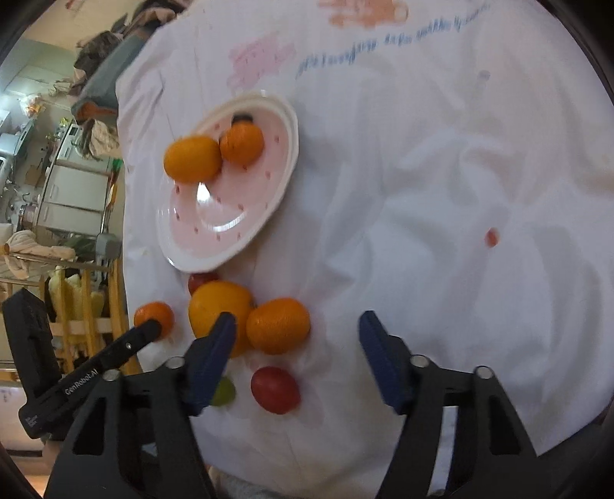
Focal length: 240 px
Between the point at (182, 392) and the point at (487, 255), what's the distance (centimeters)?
16.5 cm
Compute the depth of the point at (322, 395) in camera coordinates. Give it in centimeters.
14.3 cm
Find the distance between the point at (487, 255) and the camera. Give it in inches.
4.2 in
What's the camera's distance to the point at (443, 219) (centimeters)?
12.5 cm
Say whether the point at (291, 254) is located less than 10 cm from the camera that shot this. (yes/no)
No
